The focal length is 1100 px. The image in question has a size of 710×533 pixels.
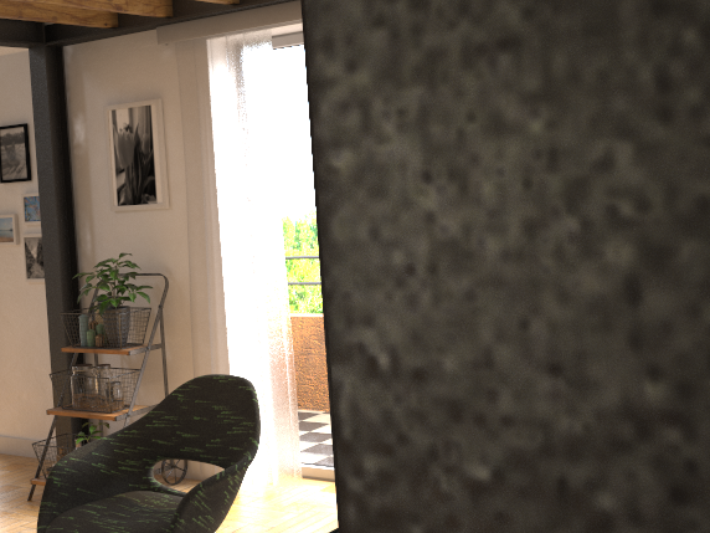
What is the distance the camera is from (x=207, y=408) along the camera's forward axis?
13.0 feet

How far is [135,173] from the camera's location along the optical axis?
5800 mm

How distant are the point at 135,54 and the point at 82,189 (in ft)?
2.78

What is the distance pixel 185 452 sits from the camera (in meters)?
3.94

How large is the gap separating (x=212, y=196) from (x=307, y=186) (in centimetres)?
48

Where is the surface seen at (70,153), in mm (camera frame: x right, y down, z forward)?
(-1591, -627, 6032)

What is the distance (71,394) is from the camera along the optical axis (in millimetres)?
6115

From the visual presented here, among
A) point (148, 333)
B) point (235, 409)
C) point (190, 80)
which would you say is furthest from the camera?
point (148, 333)

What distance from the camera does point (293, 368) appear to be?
5333 millimetres

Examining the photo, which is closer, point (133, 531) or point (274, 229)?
point (133, 531)

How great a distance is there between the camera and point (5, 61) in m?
6.31

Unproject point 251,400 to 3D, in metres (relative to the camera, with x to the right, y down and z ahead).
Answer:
(-0.36, 0.46, 3.84)

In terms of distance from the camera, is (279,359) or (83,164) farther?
(83,164)

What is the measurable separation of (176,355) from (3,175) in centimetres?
163

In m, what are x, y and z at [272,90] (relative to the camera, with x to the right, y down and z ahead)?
(-0.40, -0.85, 5.25)

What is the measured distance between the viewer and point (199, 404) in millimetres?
3996

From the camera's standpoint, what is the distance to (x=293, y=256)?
5604mm

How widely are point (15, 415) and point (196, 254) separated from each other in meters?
1.82

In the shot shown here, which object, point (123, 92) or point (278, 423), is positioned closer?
point (278, 423)

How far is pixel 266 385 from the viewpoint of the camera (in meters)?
5.35

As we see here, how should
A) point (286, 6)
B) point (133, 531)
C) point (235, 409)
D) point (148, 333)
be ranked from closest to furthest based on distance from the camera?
point (133, 531) → point (235, 409) → point (286, 6) → point (148, 333)

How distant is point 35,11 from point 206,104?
95cm

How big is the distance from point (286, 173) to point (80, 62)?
4.61 ft
